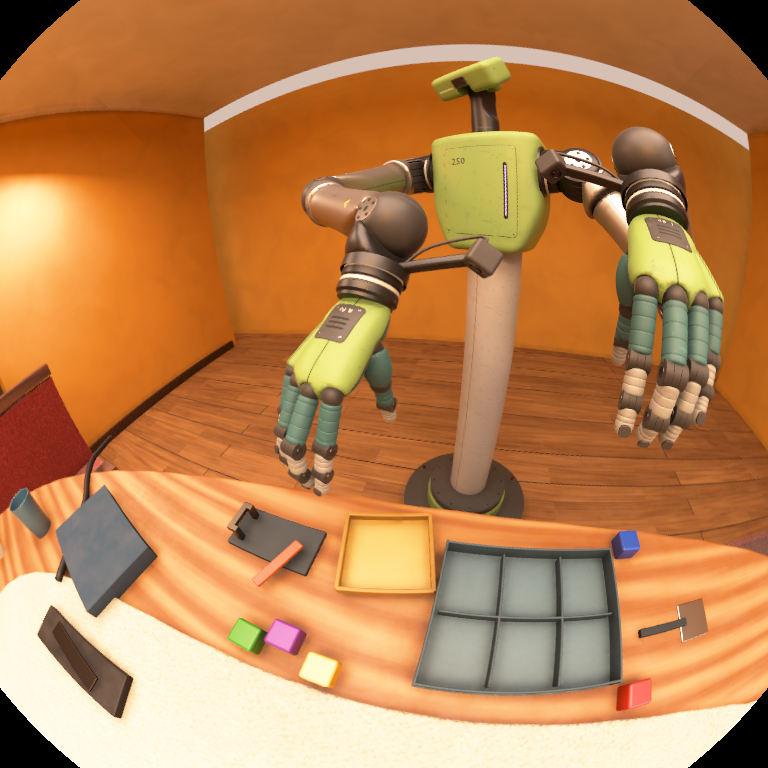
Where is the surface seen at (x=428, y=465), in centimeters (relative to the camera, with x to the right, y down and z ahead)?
(21.4, 39.1, 137.0)

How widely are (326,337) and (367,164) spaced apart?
2643mm

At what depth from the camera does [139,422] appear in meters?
1.842

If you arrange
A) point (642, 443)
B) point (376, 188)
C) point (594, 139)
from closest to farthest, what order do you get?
point (642, 443), point (376, 188), point (594, 139)

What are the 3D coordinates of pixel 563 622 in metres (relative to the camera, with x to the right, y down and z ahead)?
(0.200, 0.266, 0.209)

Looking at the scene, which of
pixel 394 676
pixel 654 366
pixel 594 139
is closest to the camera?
pixel 394 676

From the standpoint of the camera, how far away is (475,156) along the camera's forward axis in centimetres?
50.2

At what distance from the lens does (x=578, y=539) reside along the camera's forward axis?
0.303 meters

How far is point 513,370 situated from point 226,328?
2.955 m

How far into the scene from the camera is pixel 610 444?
1.378 m

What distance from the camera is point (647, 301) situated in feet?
0.394

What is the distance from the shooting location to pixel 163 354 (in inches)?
85.85

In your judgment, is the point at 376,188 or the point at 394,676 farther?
the point at 376,188

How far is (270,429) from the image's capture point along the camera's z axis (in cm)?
174.6

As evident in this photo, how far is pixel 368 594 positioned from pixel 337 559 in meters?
0.067

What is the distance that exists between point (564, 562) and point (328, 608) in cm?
29.3

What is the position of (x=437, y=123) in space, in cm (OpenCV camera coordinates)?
(44.2, -215.4, 174.3)

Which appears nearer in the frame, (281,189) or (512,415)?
(512,415)

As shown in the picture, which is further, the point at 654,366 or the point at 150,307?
the point at 654,366

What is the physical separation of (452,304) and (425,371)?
0.755 meters

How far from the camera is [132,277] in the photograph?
1.716 m

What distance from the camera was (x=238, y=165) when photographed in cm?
230.1

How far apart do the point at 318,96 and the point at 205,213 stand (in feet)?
5.349
